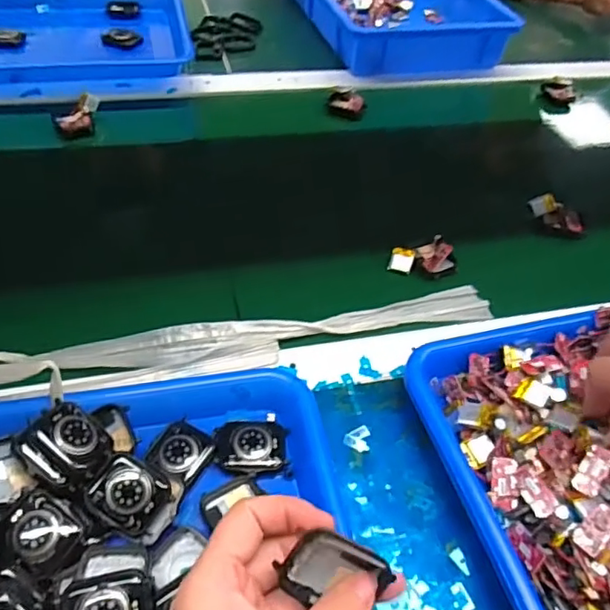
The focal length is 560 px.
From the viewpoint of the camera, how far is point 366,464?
1.222ft

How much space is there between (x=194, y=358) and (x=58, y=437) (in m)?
0.110

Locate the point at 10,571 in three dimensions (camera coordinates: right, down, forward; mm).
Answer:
(-151, 137, 281)

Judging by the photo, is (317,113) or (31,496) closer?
(31,496)

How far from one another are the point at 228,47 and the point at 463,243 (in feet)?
2.903

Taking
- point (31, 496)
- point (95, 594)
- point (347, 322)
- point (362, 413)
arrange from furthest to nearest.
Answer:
point (347, 322)
point (362, 413)
point (31, 496)
point (95, 594)

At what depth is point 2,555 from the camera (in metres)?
0.286

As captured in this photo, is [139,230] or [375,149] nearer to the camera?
[139,230]

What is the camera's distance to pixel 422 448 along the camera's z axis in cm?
38.6

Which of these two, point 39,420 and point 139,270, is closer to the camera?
point 39,420

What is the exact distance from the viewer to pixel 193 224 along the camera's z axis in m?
1.203

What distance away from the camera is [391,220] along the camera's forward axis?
138.9 cm

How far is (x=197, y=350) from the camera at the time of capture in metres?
0.399

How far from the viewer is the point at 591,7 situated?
908mm

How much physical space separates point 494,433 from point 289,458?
13.2cm

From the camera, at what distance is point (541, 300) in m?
1.408

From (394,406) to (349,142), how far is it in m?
0.993

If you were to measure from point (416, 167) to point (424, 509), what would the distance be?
1094 mm

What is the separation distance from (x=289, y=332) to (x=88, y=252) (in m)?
0.809

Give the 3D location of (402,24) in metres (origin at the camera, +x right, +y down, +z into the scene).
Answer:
(0.145, -0.415, 0.851)

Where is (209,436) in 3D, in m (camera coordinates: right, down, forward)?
(-0.062, 0.086, 0.362)

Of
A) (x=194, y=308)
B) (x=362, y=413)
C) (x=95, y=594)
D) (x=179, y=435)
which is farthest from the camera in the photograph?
(x=194, y=308)

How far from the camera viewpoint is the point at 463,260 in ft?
4.780
